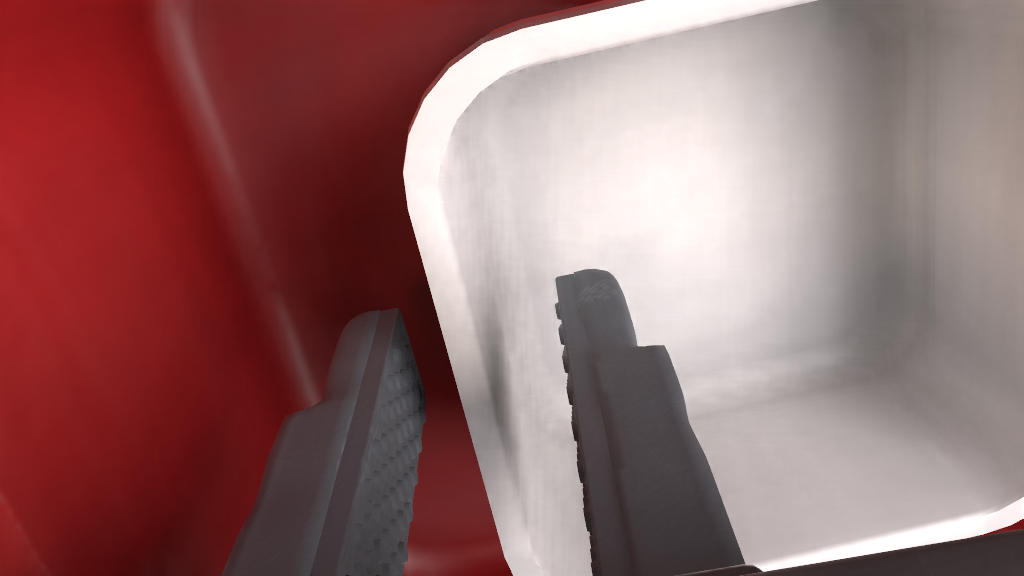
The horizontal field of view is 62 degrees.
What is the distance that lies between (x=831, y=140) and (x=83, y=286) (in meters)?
0.135

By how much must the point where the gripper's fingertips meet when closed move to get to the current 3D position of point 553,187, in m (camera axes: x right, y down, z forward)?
(0.012, -0.029, 0.014)

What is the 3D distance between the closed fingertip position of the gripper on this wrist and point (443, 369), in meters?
0.036

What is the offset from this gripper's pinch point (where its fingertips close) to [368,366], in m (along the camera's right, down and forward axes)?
(-0.018, 0.003, -0.021)

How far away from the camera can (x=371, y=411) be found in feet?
0.392

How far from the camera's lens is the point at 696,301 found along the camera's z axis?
0.180 meters

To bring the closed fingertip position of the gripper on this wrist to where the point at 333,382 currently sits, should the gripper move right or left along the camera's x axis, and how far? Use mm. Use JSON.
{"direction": "left", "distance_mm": 23}

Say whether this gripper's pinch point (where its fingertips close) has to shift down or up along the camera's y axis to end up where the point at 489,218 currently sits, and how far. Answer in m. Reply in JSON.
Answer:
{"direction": "up", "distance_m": 0.023}

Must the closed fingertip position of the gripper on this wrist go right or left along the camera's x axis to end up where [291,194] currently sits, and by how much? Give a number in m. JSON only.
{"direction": "left", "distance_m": 0.039}

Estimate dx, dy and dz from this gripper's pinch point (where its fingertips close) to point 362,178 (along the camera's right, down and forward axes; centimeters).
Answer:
(-2.5, -3.1, 1.4)

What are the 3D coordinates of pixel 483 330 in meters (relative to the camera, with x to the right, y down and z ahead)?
(-0.004, 0.007, 0.134)

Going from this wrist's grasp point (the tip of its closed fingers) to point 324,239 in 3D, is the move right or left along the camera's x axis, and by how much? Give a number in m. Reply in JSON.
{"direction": "left", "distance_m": 0.033}

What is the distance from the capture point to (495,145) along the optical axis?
0.530 feet

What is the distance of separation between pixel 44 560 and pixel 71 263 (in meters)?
0.037

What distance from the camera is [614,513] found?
0.091 m

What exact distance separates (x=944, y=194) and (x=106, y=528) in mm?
152

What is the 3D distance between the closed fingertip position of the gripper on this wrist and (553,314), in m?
0.029

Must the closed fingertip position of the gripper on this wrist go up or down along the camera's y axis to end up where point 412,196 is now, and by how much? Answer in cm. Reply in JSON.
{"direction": "up", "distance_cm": 2.2}

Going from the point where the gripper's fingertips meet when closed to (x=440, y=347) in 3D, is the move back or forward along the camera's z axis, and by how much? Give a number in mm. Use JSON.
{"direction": "forward", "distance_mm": 31}

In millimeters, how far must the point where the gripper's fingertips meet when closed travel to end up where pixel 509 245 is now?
25
